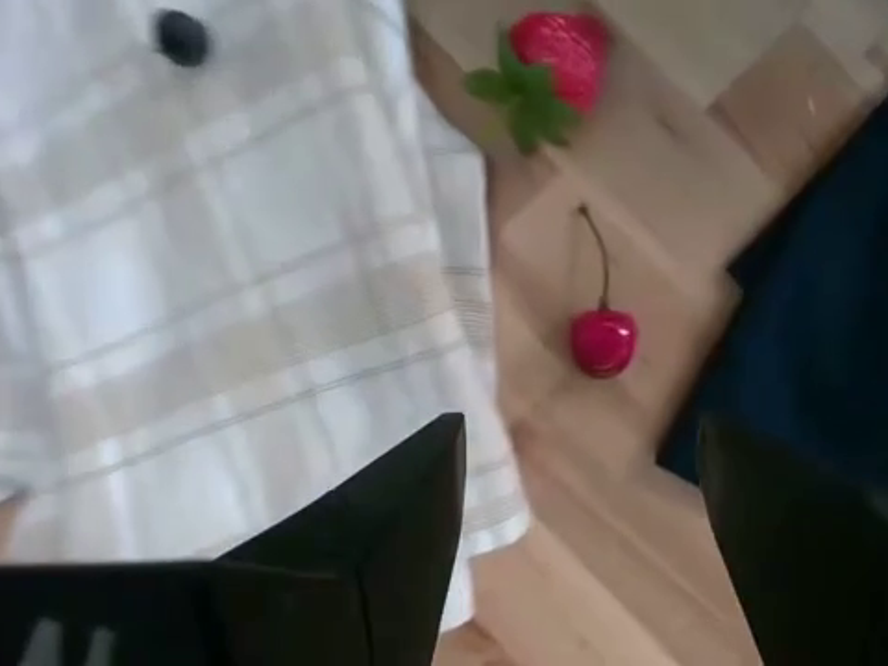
Input: how much distance between gripper fingers and the red strawberry at (561, 39)
A rough figure will do.
Output: Roughly 0.11 meters
Input: how far till the fingertips are even with the red cherry at (602, 326)
A rough figure will do.
Output: Roughly 0.08 meters
